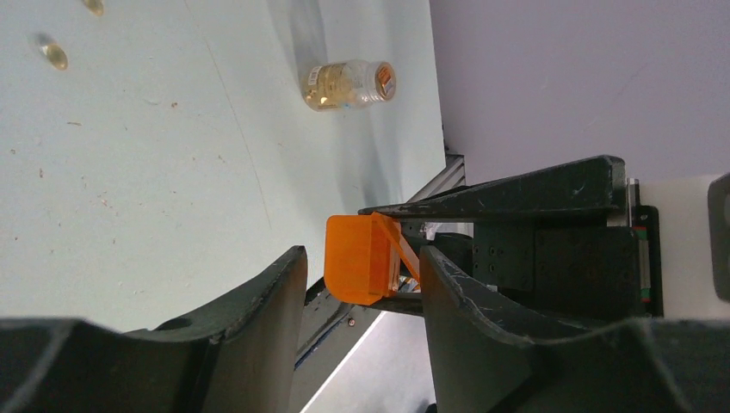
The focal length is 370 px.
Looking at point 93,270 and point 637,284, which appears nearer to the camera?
point 637,284

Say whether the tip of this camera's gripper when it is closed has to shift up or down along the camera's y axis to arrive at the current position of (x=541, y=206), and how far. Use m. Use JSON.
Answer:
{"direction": "up", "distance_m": 0.019}

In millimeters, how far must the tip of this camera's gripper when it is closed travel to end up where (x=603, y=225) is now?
104

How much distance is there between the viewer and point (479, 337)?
0.228 feet

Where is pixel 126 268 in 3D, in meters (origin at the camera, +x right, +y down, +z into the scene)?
(-0.181, 0.047, 0.276)

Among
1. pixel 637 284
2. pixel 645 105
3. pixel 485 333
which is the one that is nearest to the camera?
pixel 485 333

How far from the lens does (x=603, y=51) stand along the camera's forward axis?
577 millimetres

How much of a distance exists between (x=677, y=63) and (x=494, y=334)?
0.682 m

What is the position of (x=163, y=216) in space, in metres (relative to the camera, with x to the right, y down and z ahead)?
(-0.163, 0.008, 0.295)

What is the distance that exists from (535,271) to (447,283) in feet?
0.346

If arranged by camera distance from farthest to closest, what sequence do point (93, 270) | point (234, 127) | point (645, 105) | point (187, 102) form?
point (645, 105) → point (234, 127) → point (187, 102) → point (93, 270)

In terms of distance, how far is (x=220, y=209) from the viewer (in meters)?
0.336

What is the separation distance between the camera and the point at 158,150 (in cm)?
28.6

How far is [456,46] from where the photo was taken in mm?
695

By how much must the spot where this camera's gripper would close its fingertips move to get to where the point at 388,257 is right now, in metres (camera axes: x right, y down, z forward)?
(0.011, 0.004, 0.021)

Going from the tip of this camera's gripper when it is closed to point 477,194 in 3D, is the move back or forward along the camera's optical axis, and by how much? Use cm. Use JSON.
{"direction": "forward", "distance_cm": 2.9}

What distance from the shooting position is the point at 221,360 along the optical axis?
0.202 feet

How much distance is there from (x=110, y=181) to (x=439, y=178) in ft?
1.818

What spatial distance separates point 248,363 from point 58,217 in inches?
9.54

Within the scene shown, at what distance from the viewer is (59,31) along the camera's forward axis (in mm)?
230

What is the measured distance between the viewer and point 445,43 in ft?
2.300

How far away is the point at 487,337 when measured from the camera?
0.064m

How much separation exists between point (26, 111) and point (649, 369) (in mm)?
307

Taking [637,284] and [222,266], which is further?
[222,266]

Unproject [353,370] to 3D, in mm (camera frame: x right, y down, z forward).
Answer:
(-21, 239, 539)

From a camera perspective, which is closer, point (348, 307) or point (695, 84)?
point (348, 307)

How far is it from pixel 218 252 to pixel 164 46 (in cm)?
17.5
